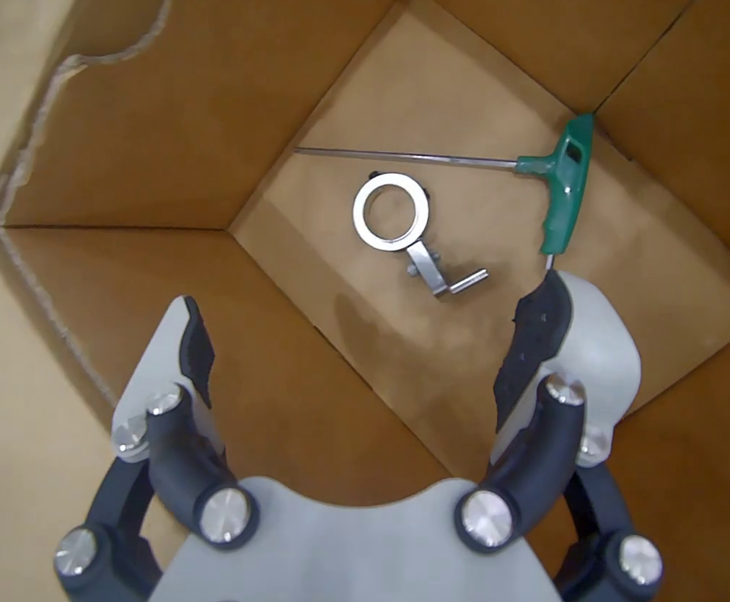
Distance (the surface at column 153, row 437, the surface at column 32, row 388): 4.6in.
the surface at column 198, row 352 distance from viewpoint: 4.1in.
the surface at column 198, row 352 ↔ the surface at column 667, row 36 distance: 7.3in.
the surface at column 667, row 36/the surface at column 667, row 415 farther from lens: The surface at column 667, row 415.
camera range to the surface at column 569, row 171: 7.1in.
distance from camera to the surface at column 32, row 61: 4.4in.
